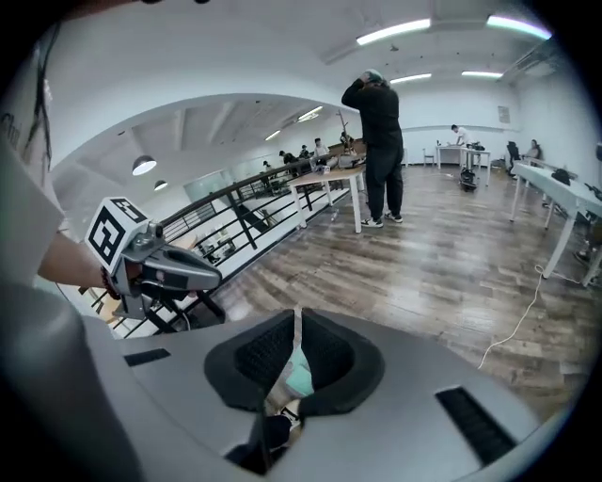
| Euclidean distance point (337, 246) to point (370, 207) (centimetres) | 66 |
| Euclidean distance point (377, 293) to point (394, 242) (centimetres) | 69 |
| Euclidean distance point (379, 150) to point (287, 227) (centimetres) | 167 |
